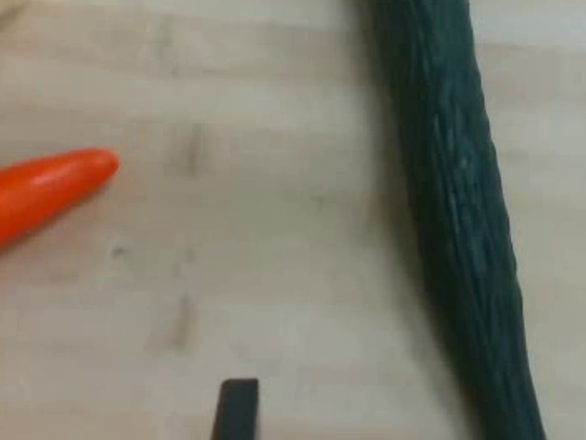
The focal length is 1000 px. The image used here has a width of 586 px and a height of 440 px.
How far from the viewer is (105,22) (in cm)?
43.0

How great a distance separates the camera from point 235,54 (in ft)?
1.405

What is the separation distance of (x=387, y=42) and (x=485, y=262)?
3.94 inches

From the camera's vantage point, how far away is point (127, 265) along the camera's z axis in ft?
1.309

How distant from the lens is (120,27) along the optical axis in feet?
1.409

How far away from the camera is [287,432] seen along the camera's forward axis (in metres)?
0.382

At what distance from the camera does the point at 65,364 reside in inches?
15.22

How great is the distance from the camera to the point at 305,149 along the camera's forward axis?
1.368 ft

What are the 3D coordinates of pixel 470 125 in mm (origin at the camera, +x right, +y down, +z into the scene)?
(68, -36, 386)

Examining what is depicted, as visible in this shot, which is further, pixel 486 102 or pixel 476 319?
pixel 486 102

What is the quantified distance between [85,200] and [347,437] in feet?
0.458

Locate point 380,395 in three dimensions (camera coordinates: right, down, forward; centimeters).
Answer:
(3.4, 6.8, 38.8)

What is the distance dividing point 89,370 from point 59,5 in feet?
0.514

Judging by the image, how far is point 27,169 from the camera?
388 millimetres

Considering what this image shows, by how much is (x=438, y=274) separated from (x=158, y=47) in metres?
0.152

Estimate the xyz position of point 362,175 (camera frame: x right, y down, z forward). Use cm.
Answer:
(2.9, -1.8, 41.5)

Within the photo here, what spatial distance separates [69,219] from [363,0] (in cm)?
15.7

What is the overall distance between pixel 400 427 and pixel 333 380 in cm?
3.1

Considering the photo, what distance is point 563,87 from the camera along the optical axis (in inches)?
16.95
